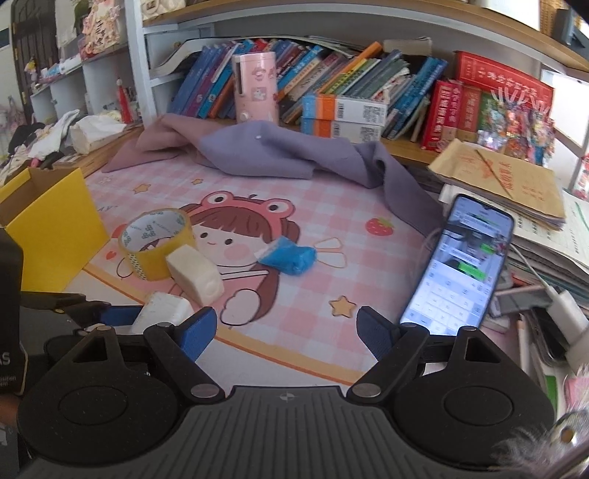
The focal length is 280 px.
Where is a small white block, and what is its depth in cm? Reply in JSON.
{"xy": [195, 273], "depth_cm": 23.8}
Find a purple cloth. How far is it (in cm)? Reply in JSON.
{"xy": [250, 148], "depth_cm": 42.2}
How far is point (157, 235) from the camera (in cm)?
33.2
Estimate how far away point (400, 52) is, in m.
0.377
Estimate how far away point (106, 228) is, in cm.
35.9
